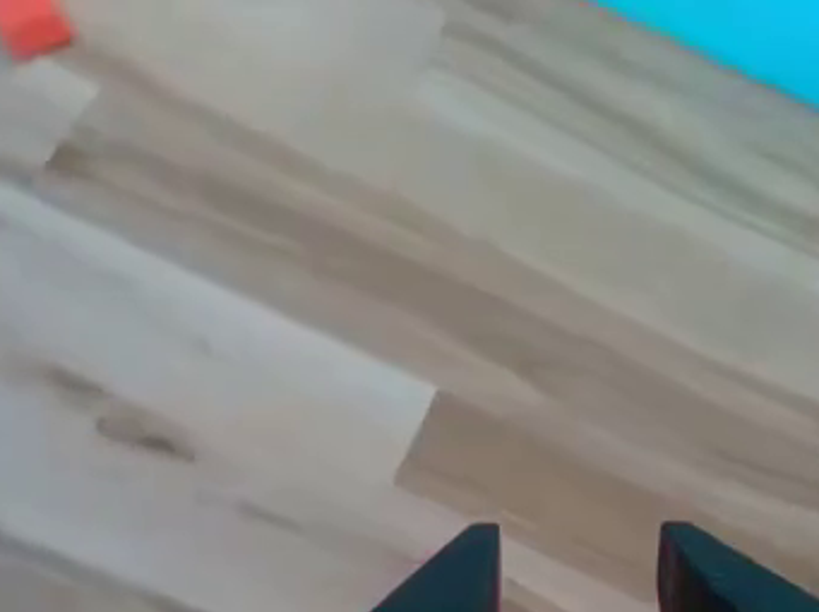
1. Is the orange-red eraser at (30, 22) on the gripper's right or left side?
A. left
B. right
A.
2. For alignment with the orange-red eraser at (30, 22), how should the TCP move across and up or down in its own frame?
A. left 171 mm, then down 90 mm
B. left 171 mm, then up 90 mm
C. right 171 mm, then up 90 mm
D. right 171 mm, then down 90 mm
B.
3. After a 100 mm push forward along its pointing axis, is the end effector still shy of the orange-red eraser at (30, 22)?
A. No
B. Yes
B.
